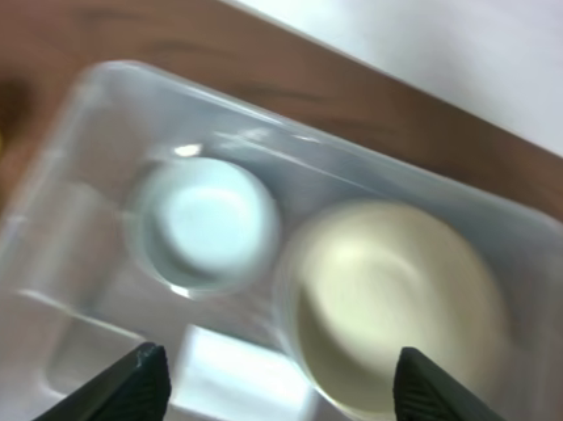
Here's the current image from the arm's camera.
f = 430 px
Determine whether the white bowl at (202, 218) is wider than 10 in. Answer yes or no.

No

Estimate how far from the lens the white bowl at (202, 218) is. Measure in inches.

16.3

